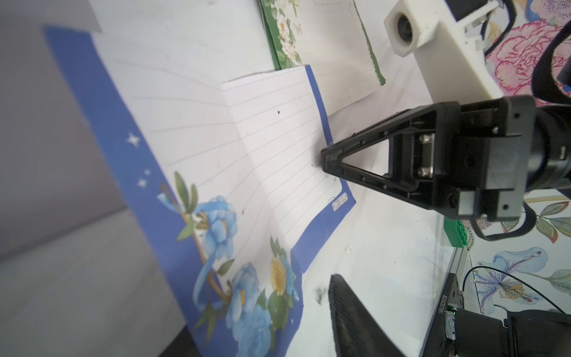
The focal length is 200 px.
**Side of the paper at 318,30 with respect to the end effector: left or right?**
Hmm, right.

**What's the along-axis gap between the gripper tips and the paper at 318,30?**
Approx. 158 millimetres.

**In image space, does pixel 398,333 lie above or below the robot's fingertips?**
In the shot, pixel 398,333 is below the robot's fingertips.

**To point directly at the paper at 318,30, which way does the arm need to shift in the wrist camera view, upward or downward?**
Up in the wrist-cam view.

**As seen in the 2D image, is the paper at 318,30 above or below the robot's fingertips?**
The paper at 318,30 appears above the robot's fingertips in the 2D image.

